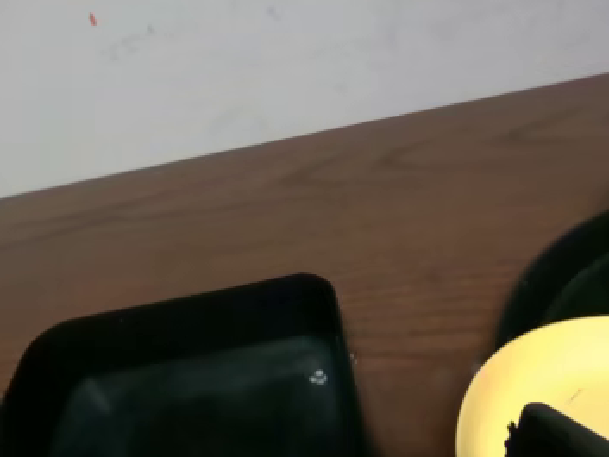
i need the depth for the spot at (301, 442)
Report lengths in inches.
about 11.0 in
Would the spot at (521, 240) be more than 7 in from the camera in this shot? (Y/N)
Y
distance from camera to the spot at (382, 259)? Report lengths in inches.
about 15.6 in
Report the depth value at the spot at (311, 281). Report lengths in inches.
about 13.0 in
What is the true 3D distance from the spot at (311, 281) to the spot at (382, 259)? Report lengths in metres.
about 0.084 m
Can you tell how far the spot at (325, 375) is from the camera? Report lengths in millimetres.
about 314 mm
